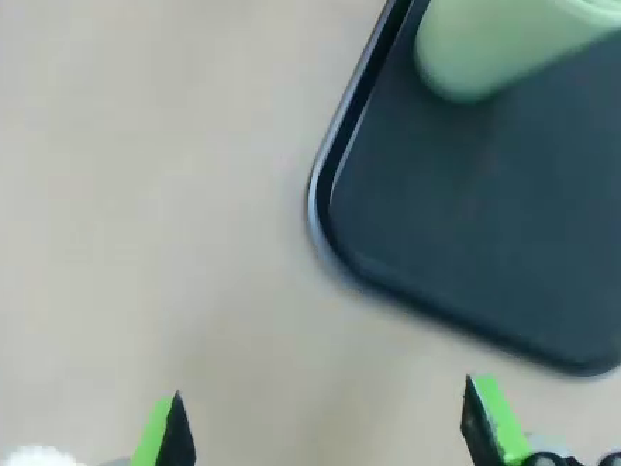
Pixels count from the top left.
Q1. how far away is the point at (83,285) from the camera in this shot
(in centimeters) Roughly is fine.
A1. 28 cm

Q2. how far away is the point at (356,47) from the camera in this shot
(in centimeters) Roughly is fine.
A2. 30 cm

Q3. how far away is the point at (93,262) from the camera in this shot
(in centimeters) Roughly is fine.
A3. 28 cm

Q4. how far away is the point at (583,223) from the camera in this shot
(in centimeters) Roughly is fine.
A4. 31 cm

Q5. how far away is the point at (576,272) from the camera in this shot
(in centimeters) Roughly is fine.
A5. 31 cm

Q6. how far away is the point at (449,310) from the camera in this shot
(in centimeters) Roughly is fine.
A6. 30 cm

